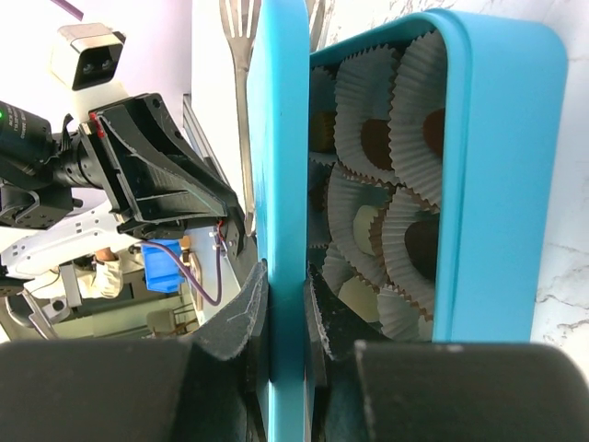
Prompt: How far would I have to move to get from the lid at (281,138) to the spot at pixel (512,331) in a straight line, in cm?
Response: 13cm.

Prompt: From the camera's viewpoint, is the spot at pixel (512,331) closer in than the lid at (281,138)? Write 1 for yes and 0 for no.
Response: 0

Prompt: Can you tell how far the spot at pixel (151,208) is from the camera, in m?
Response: 0.32m.

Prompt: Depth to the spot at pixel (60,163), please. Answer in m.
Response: 0.33m.

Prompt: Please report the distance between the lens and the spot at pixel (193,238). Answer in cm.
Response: 89cm.

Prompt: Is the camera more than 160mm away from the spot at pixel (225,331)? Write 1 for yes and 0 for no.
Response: 0

